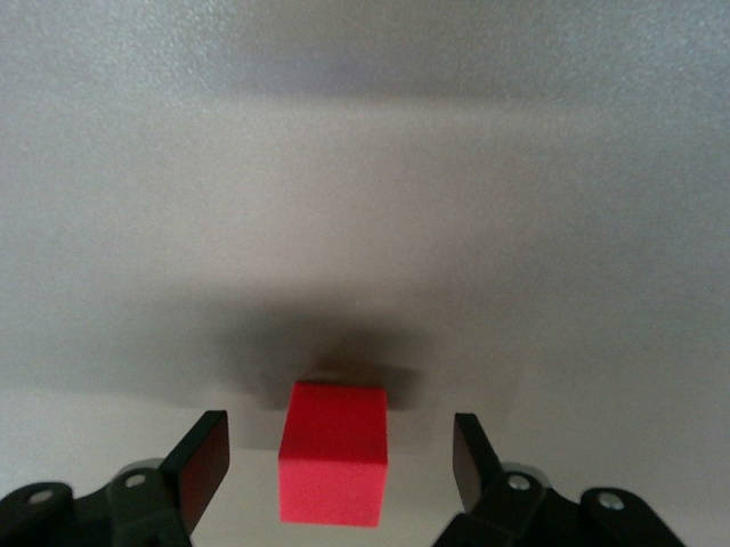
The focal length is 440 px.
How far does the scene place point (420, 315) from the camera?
5.85 inches

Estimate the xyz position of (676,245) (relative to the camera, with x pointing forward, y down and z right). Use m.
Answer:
(0.134, -0.010, 0.094)

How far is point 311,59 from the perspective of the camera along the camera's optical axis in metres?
0.11

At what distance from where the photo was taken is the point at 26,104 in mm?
118

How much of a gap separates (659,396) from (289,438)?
13.6cm

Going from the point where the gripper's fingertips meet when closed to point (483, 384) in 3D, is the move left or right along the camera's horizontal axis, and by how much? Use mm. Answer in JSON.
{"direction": "right", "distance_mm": 52}

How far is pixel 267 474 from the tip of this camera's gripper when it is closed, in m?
0.05

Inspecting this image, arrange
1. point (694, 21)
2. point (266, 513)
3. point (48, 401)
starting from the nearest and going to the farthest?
point (694, 21)
point (48, 401)
point (266, 513)

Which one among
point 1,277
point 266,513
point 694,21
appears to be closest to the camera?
point 694,21

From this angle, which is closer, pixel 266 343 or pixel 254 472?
pixel 266 343

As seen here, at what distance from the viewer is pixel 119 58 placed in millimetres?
112

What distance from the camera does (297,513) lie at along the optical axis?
0.15 m

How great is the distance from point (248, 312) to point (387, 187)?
2.52 inches

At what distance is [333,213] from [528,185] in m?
0.06

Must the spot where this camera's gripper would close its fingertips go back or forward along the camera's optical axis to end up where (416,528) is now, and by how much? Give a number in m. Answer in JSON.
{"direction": "forward", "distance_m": 0.041}

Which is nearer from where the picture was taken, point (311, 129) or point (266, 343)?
point (311, 129)

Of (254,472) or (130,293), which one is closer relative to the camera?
(130,293)

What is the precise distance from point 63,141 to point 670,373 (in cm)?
21.0

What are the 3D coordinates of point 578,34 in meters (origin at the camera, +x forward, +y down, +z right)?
(0.107, -0.060, 0.051)

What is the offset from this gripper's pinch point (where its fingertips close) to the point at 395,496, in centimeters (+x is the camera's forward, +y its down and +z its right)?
(3.0, 3.4, 2.2)

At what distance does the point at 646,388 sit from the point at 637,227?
0.219 feet

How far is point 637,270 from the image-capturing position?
13.8 cm

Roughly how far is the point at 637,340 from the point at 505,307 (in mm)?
49

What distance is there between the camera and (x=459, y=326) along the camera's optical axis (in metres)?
0.15

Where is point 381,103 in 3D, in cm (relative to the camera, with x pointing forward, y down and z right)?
(11.6, -4.6, 0.3)

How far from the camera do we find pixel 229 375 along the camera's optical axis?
0.16m

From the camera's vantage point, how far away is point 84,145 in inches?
4.85
